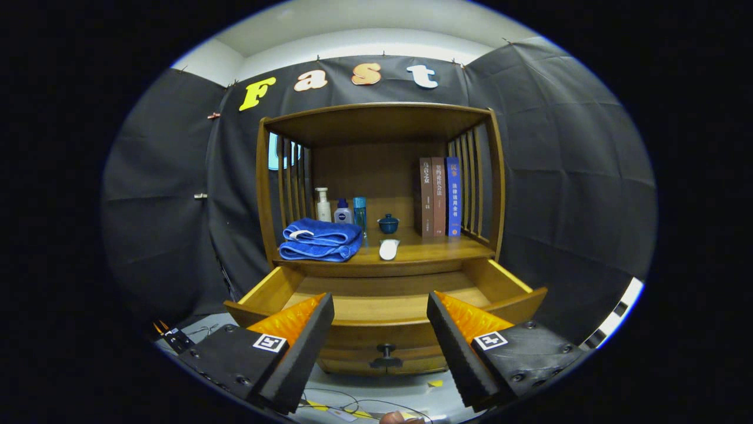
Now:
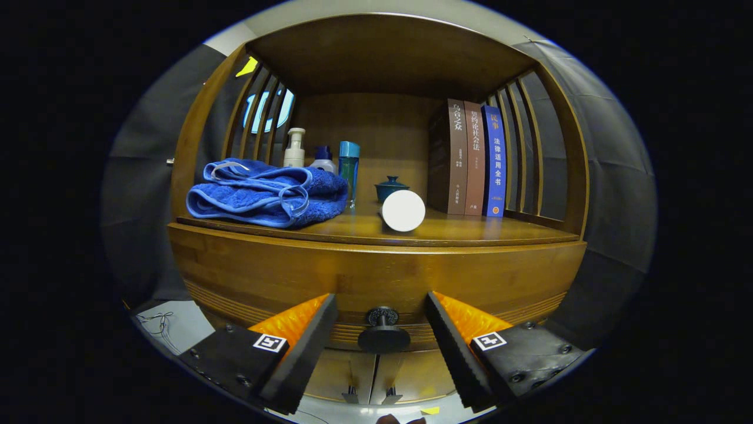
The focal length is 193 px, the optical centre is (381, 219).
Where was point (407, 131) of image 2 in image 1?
[396, 174]
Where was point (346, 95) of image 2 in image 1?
[348, 147]
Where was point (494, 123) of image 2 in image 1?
[453, 171]
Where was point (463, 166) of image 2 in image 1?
[431, 208]
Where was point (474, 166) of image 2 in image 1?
[438, 206]
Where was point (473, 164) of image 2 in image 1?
[437, 205]
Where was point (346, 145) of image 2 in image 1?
[357, 200]
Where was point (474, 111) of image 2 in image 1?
[438, 164]
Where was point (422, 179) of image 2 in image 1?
[410, 209]
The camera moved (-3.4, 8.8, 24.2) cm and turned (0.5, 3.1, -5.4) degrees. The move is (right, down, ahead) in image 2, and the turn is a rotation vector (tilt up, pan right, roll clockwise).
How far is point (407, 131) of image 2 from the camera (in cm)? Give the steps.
In image 1: (396, 174)
Lens distortion: too large to triangulate
Depth by eye ~ 46.2 cm
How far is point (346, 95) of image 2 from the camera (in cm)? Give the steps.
In image 1: (348, 147)
Lens distortion: too large to triangulate
Depth by eye ~ 43.4 cm
